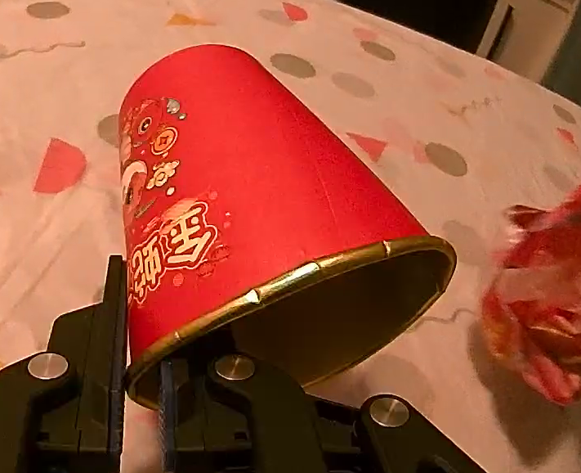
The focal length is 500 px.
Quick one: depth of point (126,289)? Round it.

10cm

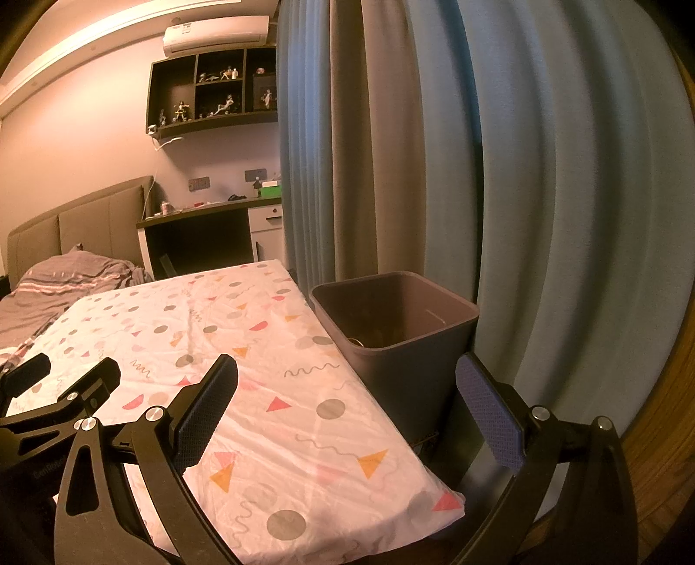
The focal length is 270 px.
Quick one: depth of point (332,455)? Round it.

21cm

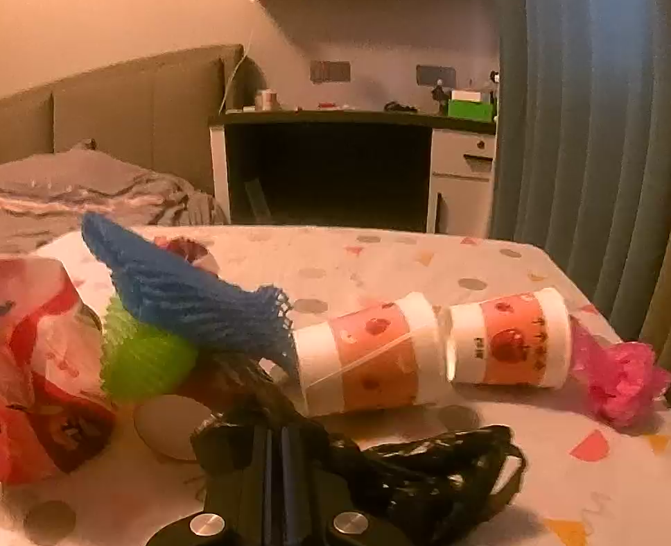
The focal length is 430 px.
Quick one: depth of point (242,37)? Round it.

167cm

